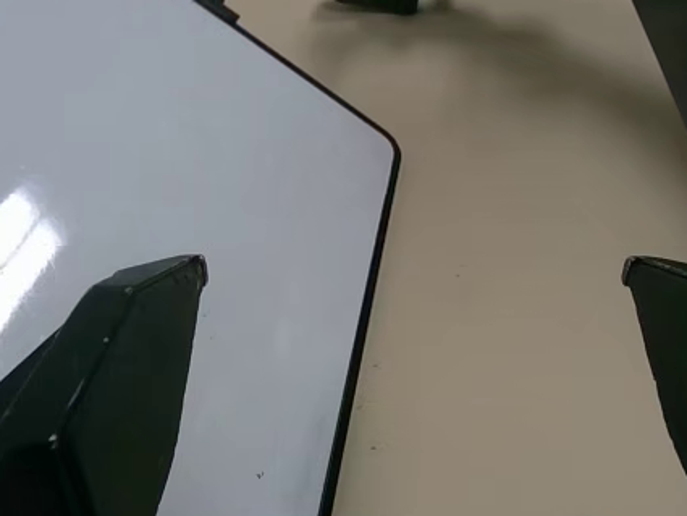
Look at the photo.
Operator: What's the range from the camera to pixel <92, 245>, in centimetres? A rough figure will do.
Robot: Roughly 20 cm from the viewpoint.
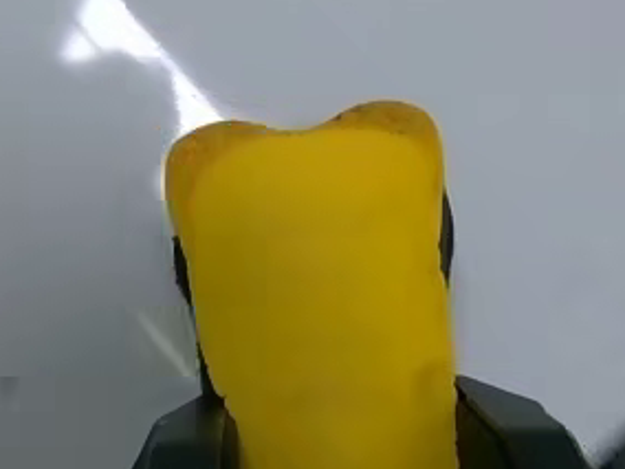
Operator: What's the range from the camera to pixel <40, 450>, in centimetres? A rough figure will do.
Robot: Roughly 11 cm from the viewpoint.
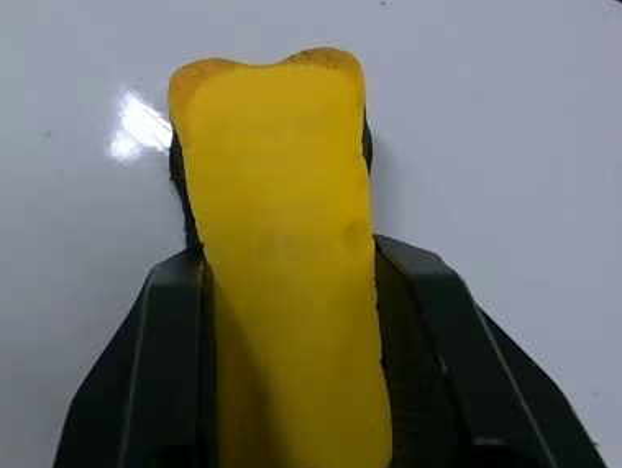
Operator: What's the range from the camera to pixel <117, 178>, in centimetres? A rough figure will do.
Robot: Roughly 13 cm from the viewpoint.
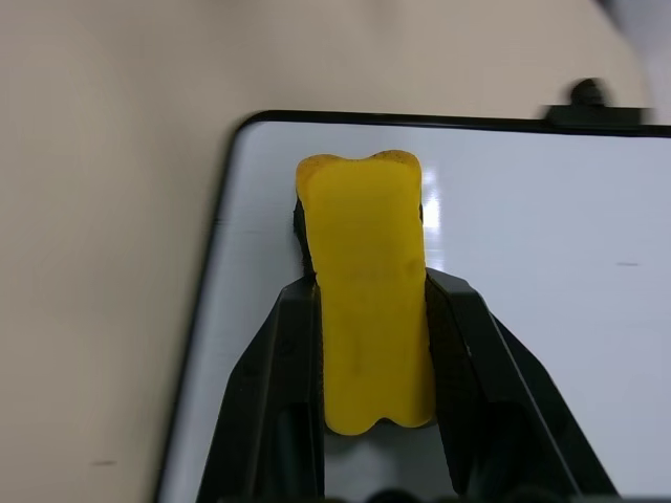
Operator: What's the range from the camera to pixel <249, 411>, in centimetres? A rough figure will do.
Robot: Roughly 6 cm from the viewpoint.
